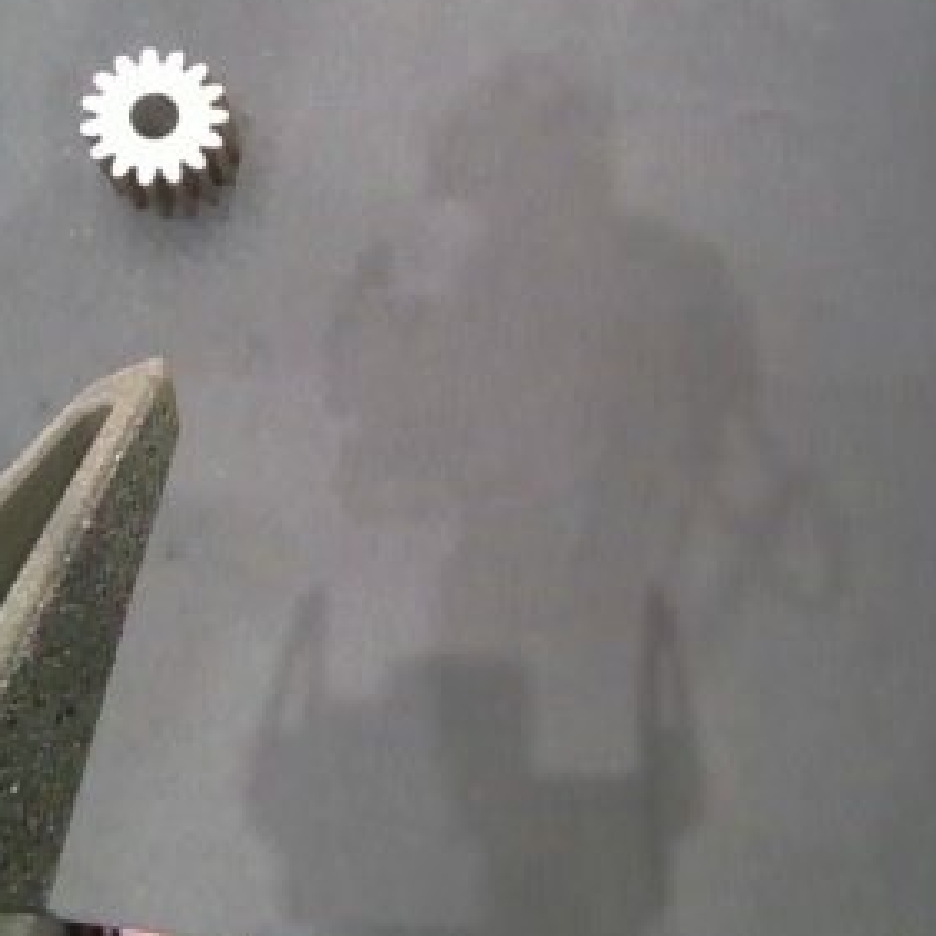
the gear at (160, 131) width (real): 4.2 centimeters
